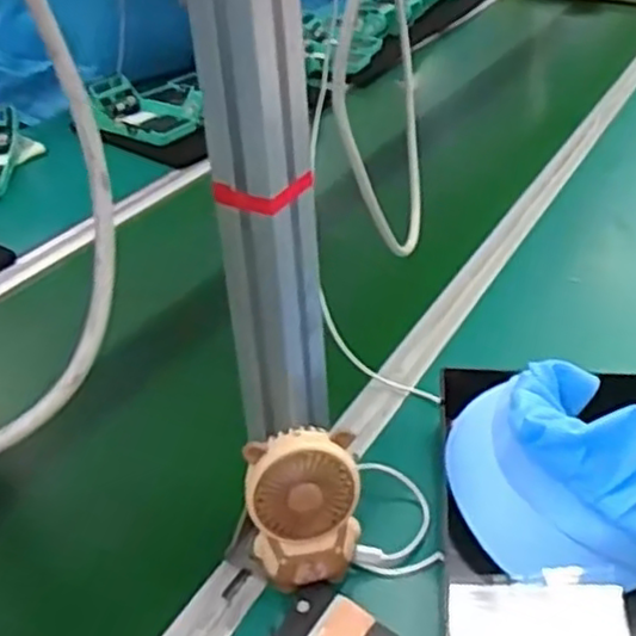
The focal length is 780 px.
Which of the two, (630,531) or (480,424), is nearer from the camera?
(630,531)

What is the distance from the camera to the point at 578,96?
2.293 meters

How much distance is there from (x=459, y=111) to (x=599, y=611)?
1.467 meters

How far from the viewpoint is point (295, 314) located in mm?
503

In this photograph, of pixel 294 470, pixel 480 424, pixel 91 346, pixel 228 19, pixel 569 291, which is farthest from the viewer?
pixel 569 291

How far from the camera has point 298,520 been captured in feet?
1.708

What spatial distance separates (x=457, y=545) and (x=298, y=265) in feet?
0.760

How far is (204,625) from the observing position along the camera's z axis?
0.540m

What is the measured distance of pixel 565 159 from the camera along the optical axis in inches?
44.17

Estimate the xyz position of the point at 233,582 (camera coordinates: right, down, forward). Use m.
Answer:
(-0.055, 0.179, 0.570)

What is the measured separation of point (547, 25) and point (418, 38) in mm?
629

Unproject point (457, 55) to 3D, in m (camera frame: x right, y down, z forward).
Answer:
(0.336, -0.633, 1.805)

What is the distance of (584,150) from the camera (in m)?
1.140

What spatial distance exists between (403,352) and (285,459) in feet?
0.930

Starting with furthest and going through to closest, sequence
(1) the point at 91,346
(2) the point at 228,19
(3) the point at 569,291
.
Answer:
1. (3) the point at 569,291
2. (2) the point at 228,19
3. (1) the point at 91,346

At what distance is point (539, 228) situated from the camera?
97.7 cm

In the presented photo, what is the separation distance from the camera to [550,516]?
54.0cm

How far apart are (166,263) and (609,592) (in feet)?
2.504

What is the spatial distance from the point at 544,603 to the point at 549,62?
2.067 metres

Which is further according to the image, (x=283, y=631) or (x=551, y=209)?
(x=551, y=209)

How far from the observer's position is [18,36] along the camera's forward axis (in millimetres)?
1610

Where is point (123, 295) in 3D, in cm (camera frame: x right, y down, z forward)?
(-25.3, -3.4, 107.1)
